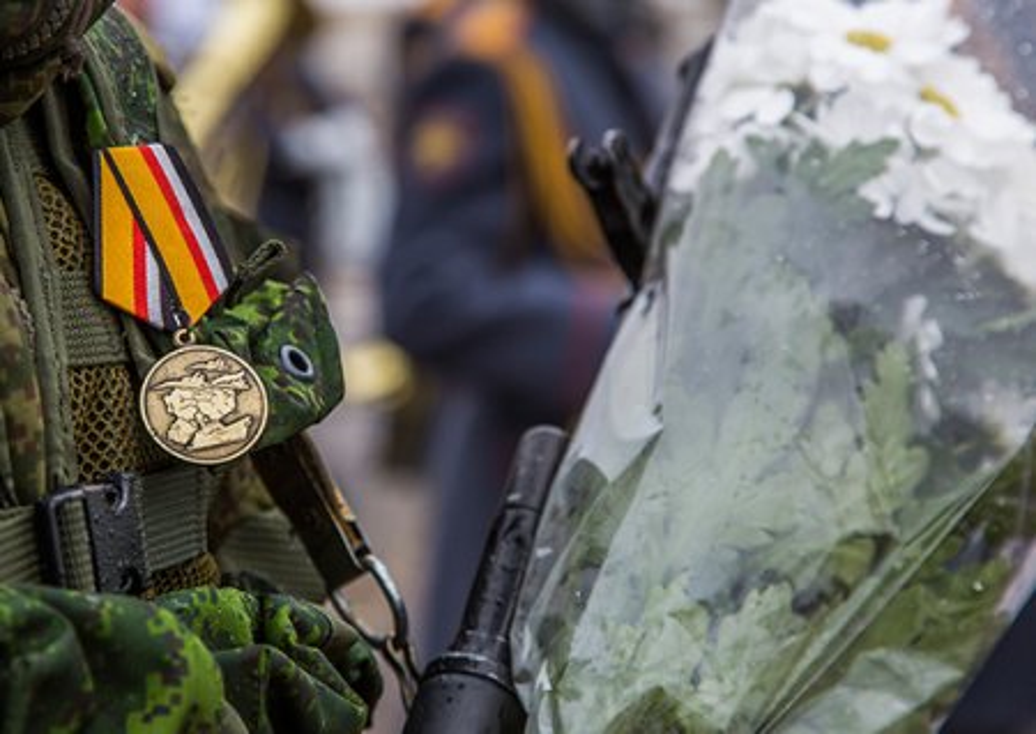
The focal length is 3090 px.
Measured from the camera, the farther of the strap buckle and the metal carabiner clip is the metal carabiner clip.
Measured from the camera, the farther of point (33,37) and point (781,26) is point (781,26).
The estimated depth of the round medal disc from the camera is 0.751 m.
